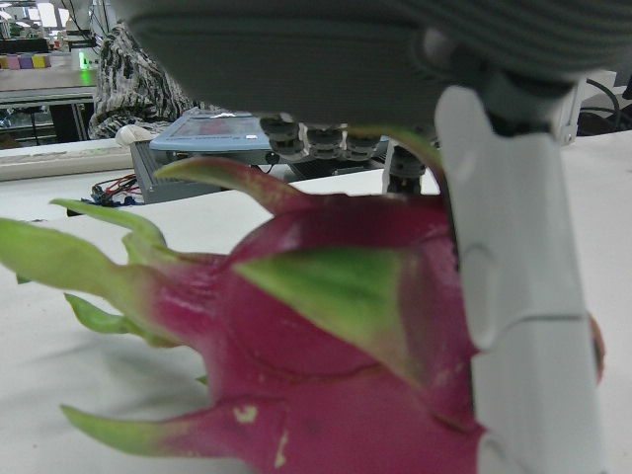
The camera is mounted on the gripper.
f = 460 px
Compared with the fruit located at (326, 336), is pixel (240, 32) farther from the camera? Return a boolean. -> False
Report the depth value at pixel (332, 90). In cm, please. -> 8.6cm.
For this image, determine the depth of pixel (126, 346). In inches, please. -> 9.0in.
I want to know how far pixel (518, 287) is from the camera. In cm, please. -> 6.7cm.
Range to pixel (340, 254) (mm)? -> 99mm.
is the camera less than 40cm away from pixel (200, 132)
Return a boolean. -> False
